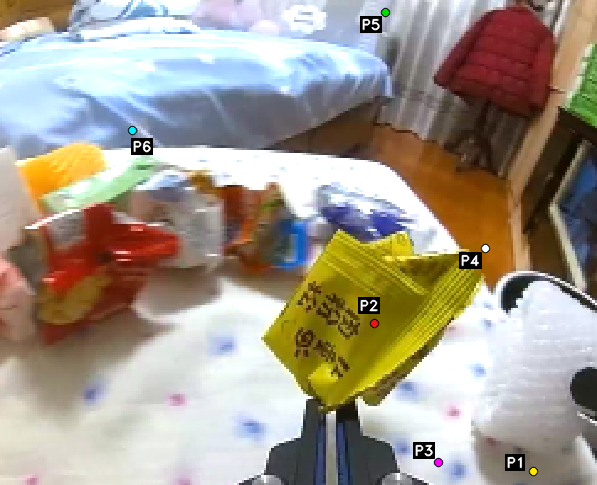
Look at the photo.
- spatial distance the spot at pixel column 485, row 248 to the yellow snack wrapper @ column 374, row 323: 147.4 centimetres
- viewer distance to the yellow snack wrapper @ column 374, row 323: 10.9 centimetres
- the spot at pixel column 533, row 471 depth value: 14.6 centimetres
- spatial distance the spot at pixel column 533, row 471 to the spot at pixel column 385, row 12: 201.2 centimetres
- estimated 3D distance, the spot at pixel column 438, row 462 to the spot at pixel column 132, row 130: 56.1 centimetres
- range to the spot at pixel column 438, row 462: 14.9 centimetres
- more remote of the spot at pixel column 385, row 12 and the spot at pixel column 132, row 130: The spot at pixel column 385, row 12
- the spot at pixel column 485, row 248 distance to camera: 139.6 centimetres
